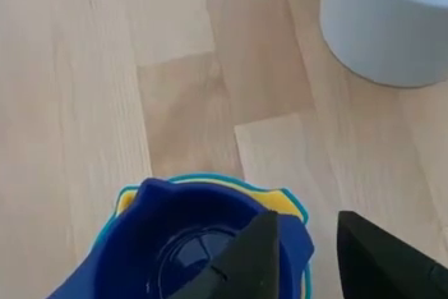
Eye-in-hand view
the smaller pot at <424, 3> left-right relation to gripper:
right
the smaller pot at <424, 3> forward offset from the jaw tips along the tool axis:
85mm
